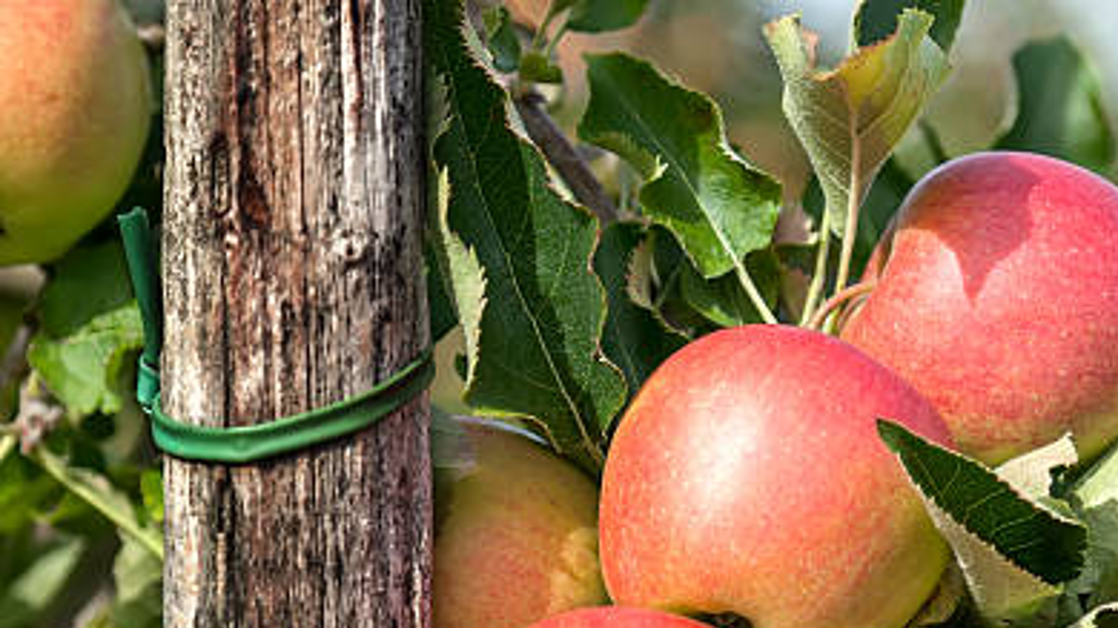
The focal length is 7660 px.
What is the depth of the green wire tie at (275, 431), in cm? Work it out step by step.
Edge pixels: (117, 222), (434, 373)
True size ≈ 6.7 cm
Size in pixels = sqrt((434 - 117)^2 + (373 - 222)^2) = 351 px
Depth = focal length * true size / size in pixels = 7660 * 6.7 / 351 = 146.2 cm
